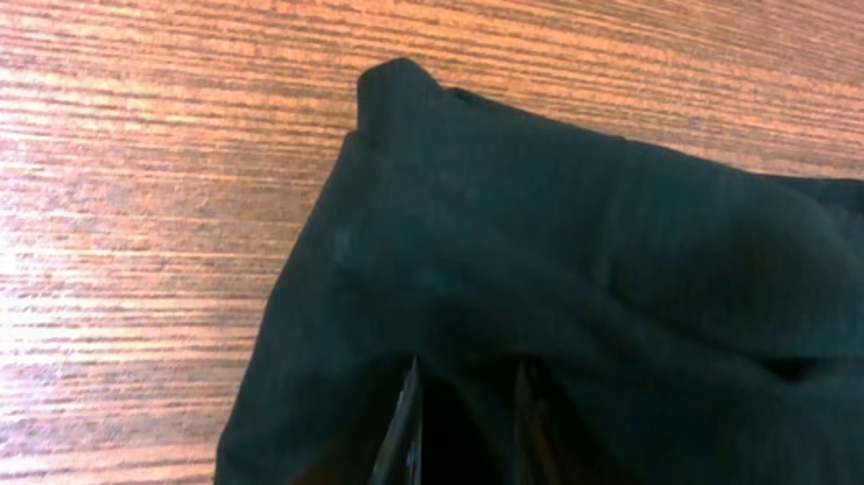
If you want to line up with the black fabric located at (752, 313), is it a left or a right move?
right
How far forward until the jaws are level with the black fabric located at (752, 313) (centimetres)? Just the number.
3.7
